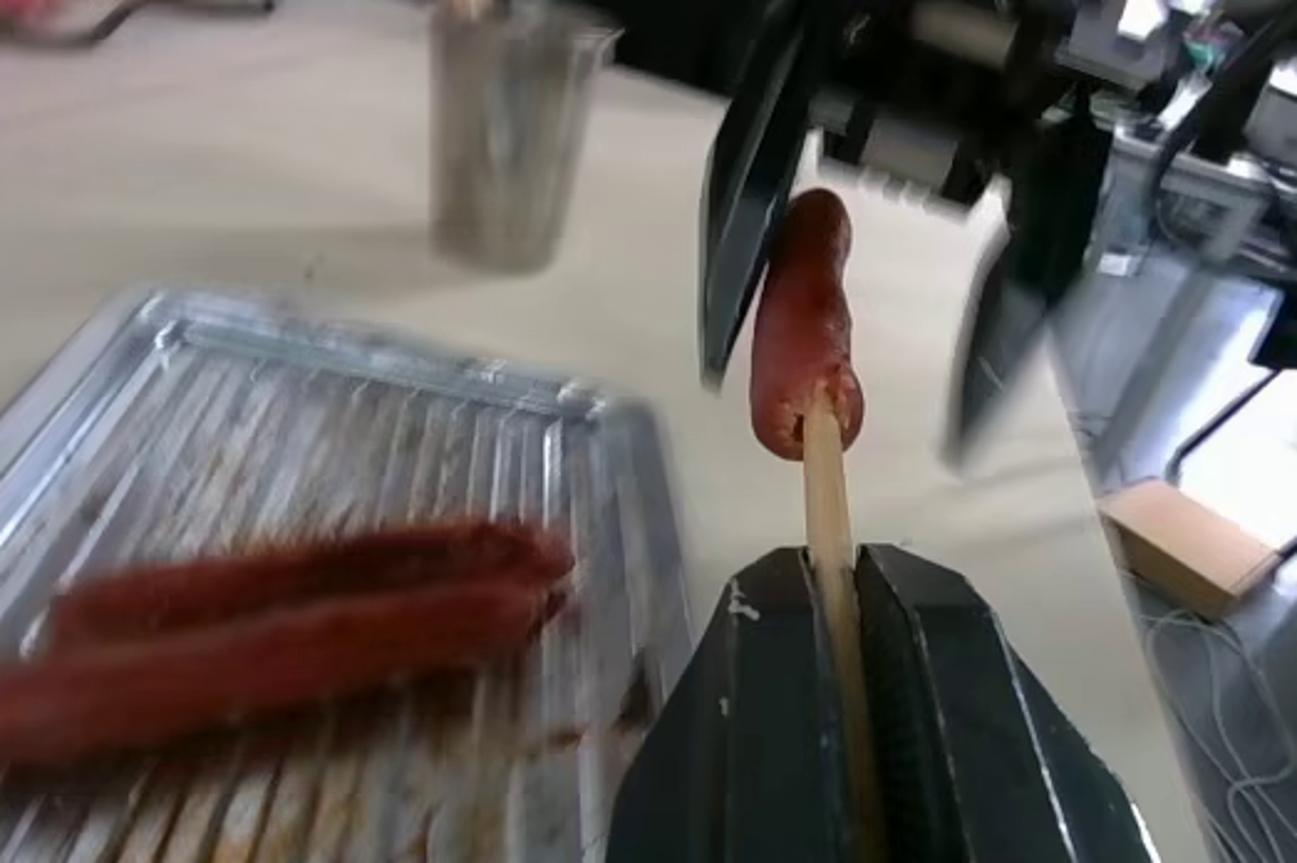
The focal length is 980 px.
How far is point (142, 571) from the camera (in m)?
0.171
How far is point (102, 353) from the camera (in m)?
0.233
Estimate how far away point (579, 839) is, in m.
0.157
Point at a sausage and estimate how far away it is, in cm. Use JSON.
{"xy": [804, 318], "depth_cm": 15.1}
